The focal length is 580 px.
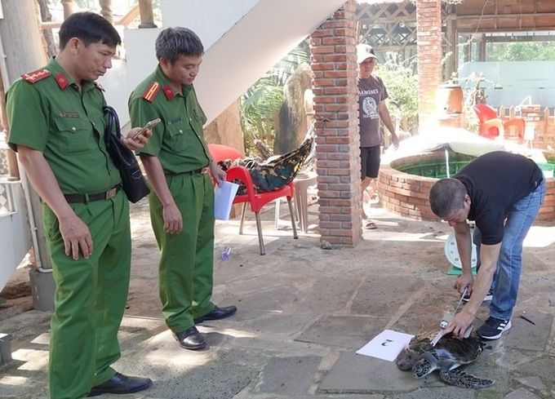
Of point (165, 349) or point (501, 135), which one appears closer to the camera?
point (165, 349)

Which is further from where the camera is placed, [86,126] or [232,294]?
[232,294]

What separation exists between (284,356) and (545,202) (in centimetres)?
385

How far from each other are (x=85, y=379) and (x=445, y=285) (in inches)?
105

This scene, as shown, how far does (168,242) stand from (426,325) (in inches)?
66.6

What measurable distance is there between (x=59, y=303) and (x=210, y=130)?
14.7 feet

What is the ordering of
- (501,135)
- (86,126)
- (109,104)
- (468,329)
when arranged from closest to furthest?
(86,126) → (468,329) → (109,104) → (501,135)

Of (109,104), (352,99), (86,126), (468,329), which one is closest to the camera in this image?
(86,126)

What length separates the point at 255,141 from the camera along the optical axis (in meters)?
6.84

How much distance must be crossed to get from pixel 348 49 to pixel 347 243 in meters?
1.78

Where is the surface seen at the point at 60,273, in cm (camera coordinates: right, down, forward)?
(-99, 34, 264)

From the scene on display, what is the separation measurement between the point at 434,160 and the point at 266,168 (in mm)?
3363

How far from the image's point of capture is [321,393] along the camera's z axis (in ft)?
9.68

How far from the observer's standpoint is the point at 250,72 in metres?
5.42

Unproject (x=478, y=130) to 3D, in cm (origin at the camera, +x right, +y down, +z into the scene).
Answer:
(353, -120, 1016)

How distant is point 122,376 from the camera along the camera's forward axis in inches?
121

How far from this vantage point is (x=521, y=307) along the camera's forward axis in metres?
3.87

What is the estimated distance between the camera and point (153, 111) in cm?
325

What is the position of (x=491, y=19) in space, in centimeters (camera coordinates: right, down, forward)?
(470, -394, 1270)

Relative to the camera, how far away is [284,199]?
7402 millimetres

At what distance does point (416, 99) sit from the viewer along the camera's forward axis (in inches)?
498

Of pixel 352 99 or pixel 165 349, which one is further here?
pixel 352 99

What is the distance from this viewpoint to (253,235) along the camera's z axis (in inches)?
240
